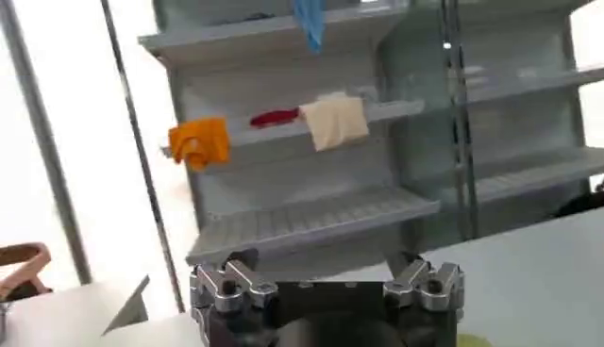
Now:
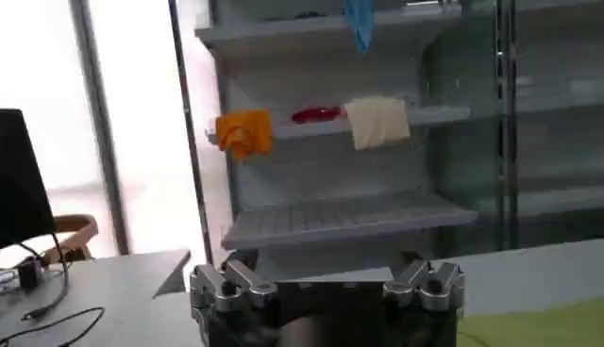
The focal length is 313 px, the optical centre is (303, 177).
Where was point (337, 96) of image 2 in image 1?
[295, 98]
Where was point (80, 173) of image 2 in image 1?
[26, 199]
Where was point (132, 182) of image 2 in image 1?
[87, 203]
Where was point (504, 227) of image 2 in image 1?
[465, 215]
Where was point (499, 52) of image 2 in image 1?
[446, 45]
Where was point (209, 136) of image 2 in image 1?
[164, 149]
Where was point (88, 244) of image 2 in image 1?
[39, 274]
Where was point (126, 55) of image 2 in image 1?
[68, 67]
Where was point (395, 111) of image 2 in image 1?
[352, 110]
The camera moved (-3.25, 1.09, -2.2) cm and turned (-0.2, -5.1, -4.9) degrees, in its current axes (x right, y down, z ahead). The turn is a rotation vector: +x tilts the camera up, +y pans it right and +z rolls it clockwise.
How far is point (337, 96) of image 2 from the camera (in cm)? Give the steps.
Match in image 1: (295, 98)
Lens distortion: small
With the camera's turn undone = (295, 98) rotated by (0.2, 5.1, 4.9) degrees = (330, 97)
Shift in x = 330 - 337 = -7 px, too small to triangulate
Depth by eye ≈ 141.6 cm
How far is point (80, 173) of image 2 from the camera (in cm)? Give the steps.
Match in image 1: (26, 199)
Lens distortion: small
With the camera's turn undone = (26, 199) rotated by (0.2, 5.1, 4.9) degrees = (71, 175)
Shift in x = 71 - 80 = -9 px, too small to triangulate
Depth by eye ≈ 167.4 cm
